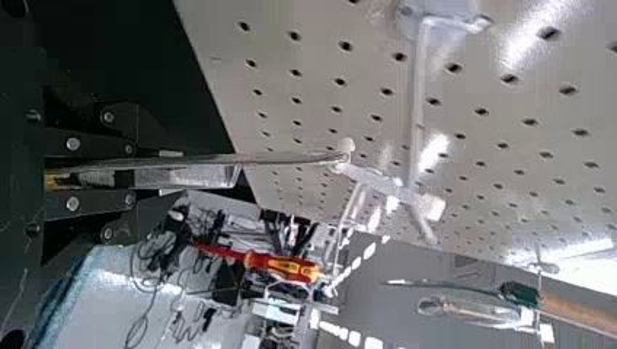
| sensor-to-point at column 230, row 210 distance | 8.1ft. |
| sensor-to-point at column 221, row 319 distance | 14.8ft. |
| sensor-to-point at column 357, row 114 distance | 0.7ft. |
| sensor-to-point at column 296, row 323 distance | 15.0ft. |
| sensor-to-point at column 299, row 263 distance | 1.4ft. |
| sensor-to-point at column 160, row 316 distance | 9.1ft. |
